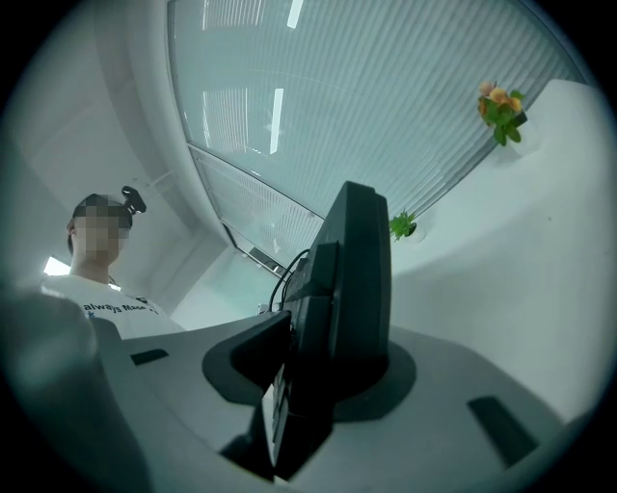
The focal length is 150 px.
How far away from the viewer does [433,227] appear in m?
0.363

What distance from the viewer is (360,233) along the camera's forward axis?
2.47 inches

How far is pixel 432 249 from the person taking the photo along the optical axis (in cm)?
33.1

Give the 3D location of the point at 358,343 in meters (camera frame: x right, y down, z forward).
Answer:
(0.018, 0.037, 0.047)

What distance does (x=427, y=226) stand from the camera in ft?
1.291

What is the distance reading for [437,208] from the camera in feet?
1.229

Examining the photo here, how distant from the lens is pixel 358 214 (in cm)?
6.6

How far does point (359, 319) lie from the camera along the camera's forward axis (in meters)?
0.051

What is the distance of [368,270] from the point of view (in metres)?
0.057

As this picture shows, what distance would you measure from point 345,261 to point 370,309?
0.022 meters

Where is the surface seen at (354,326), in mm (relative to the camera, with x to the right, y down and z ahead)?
(17, 31, 50)

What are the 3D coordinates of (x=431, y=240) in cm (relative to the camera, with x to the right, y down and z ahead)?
(35.5, -1.4, 35.1)

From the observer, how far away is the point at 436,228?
34.8 cm

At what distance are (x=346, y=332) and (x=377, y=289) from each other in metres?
0.021
